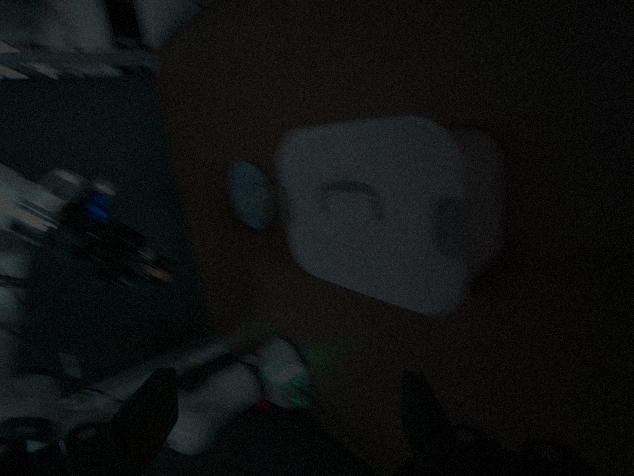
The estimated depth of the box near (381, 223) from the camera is 48.5 cm.
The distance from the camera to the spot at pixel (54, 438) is 63.4 cm.
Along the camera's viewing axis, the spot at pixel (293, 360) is 107.2 cm out.
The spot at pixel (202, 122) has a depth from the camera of 121.3 cm.
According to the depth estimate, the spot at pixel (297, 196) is 61.7 cm from the camera.
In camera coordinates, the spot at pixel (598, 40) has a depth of 39.0 cm.
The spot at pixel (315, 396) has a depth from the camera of 109.0 cm.
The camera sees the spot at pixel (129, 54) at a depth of 138.2 cm.
